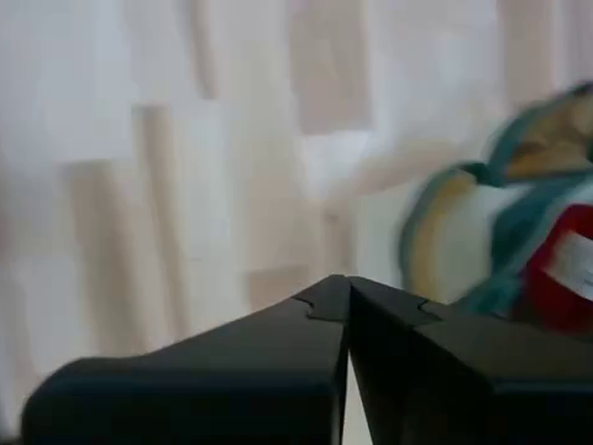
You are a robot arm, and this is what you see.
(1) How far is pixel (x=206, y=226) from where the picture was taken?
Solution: 22.7 cm or so.
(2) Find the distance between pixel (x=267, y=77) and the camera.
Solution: Estimated at 22.6 cm.
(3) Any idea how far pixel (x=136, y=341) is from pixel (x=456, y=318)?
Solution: Roughly 20.2 cm.
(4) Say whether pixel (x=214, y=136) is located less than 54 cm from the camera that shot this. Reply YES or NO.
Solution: YES
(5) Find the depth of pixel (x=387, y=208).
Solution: Roughly 24.0 cm.
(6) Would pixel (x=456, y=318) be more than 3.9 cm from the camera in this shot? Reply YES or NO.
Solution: YES
